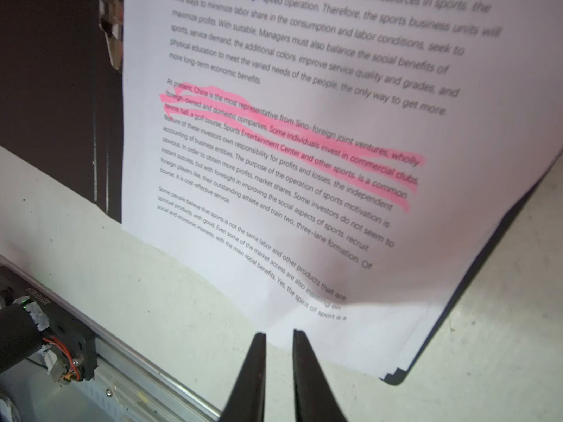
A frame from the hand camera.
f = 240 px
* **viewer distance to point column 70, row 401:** 0.336 meters
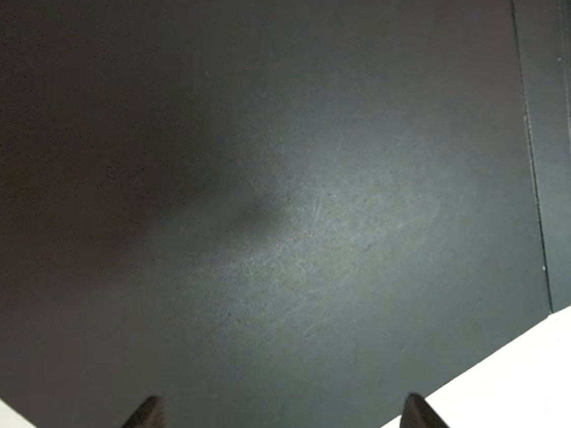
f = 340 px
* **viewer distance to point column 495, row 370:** 0.203 meters
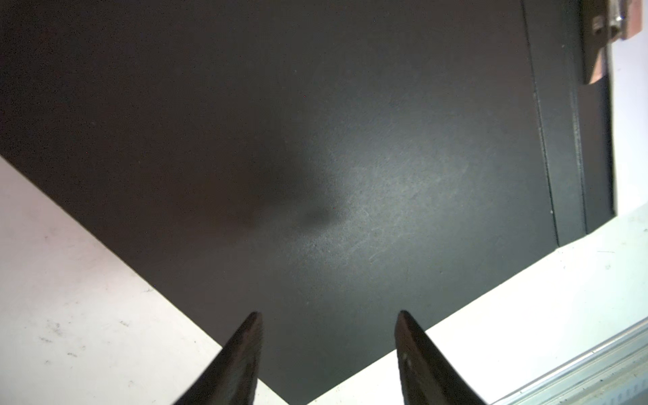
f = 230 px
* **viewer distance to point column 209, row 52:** 0.095 meters
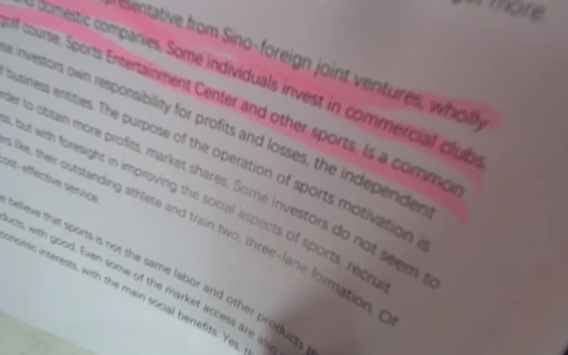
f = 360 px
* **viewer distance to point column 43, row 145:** 0.103 meters
